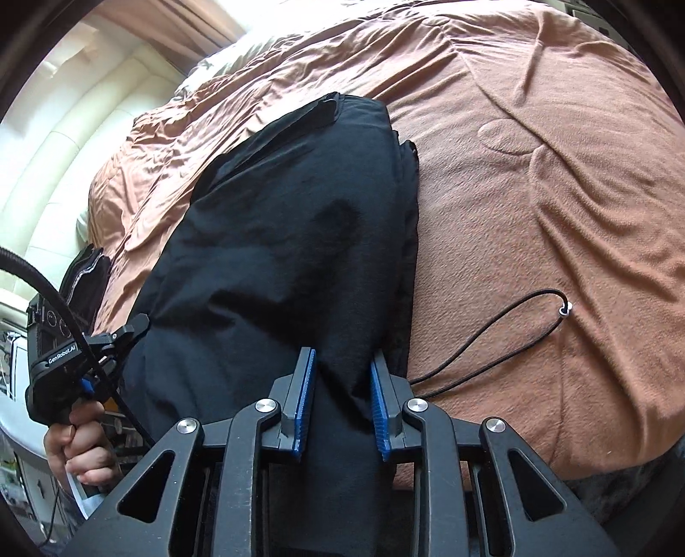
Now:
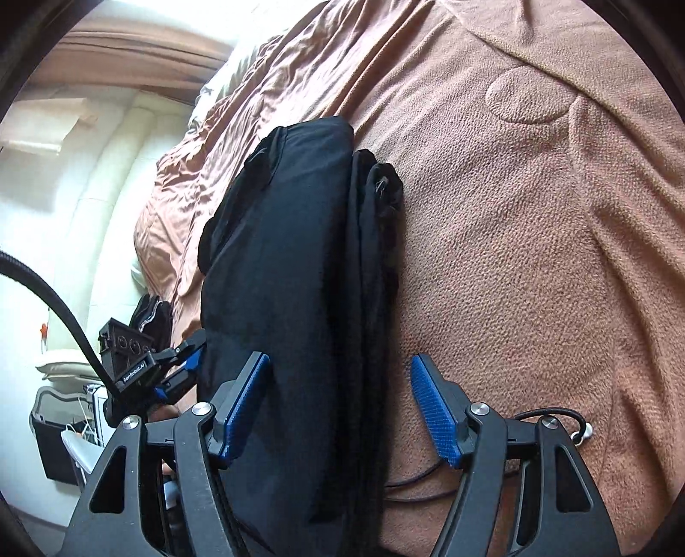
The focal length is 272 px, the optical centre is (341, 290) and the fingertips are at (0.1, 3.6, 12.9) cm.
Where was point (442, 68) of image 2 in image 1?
[450, 105]
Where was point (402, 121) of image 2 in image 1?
[412, 131]
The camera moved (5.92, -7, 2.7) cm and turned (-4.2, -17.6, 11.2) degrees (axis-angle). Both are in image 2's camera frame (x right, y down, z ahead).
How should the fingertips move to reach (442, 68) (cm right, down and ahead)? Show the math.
Match in image 1: (450, 105)
Lens distortion: significant, but it mostly cancels in the depth
Without the rotation = (450, 105) rotated by (4.2, 17.6, -11.2) degrees = (521, 4)
Shift in x = 521 - 442 = 79 px
Pixels from centre = 521 - 341 = 180 px
Depth = (focal length × move right - pixels from centre × move ahead) / shift = (272 × 5.92 - 180 × 2.7) / 79 = (1610.24 - 486) / 79 = 1124.24 / 79 = 14.2 cm
Right of the camera ≈ 7.7 cm
Down from the camera ≈ -16.7 cm
From the fingertips = (right, down, depth) - fingertips = (7.7, -16.7, 14.2) - (0.1, 3.6, 12.9) = (7.6, -20.3, 1.3) cm
If I closed now, would that point be between the fingertips? no
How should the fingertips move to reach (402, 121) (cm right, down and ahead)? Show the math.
Match in image 1: (412, 131)
Lens distortion: significant, but it mostly cancels in the depth
Without the rotation = (412, 131) rotated by (4.2, 17.6, -11.2) degrees = (476, 58)
Shift in x = 476 - 402 = 74 px
Pixels from centre = 476 - 341 = 135 px
Depth = (focal length × move right - pixels from centre × move ahead) / shift = (272 × 5.92 - 135 × 2.7) / 74 = (1610.24 - 364.5) / 74 = 1245.74 / 74 = 16.8 cm
Right of the camera ≈ 4.6 cm
Down from the camera ≈ -12.4 cm
From the fingertips = (right, down, depth) - fingertips = (4.6, -12.4, 16.8) - (0.1, 3.6, 12.9) = (4.5, -16.0, 3.9) cm
If I closed now, would that point be between the fingertips? no
